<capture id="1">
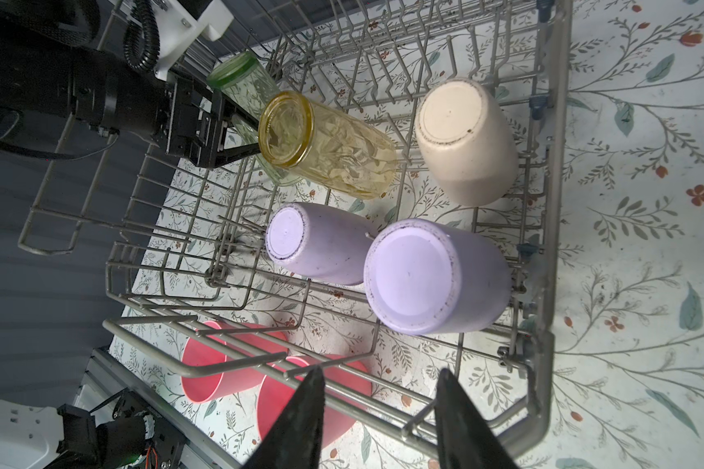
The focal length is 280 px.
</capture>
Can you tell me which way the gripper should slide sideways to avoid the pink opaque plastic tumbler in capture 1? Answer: right
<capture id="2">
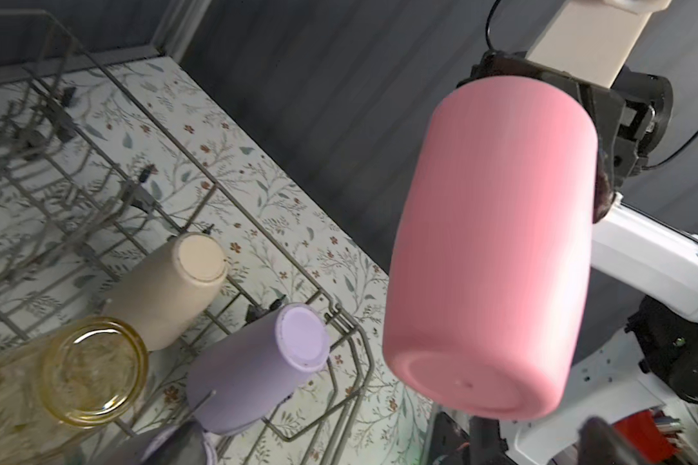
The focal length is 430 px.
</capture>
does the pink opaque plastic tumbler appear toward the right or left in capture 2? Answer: right
